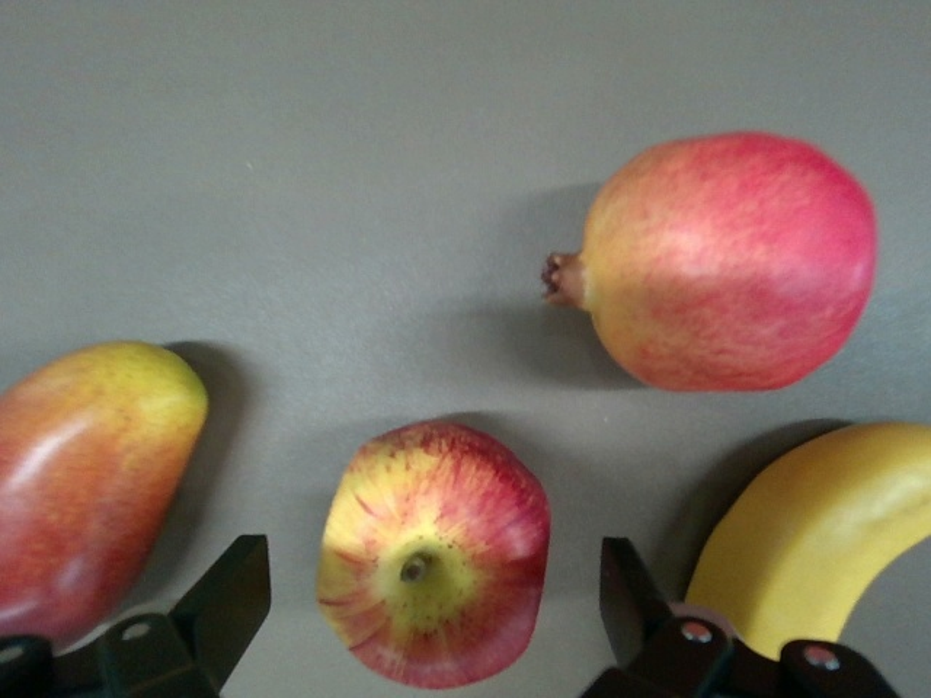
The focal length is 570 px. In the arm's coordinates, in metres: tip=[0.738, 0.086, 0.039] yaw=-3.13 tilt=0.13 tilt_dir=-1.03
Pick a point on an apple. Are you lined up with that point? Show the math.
Apple: at (434, 550)
Where the gripper would land: (434, 568)
Offset right in the picture ≈ 0.003 m
Offset up in the picture ≈ 0.011 m
Picture right, in the arm's axes = (cos(yaw), sin(yaw)) = (cos(-3.13), sin(-3.13)) = (-1.000, -0.012)
Picture up, in the arm's axes = (-sin(yaw), cos(yaw)) = (0.012, -1.000)
Move = offset right * picture right + offset up * picture up = 0.003 * (-1.000, -0.012) + 0.011 * (0.012, -1.000) = (-0.003, -0.011) m
Goal = tip + move = (0.738, 0.086) + (-0.003, -0.011) = (0.735, 0.075) m
Distance to move = sqrt((-0.003)^2 + (-0.011)^2) = 0.011 m
Lined up (within 0.02 m)? 0.011 < 0.02, so yes
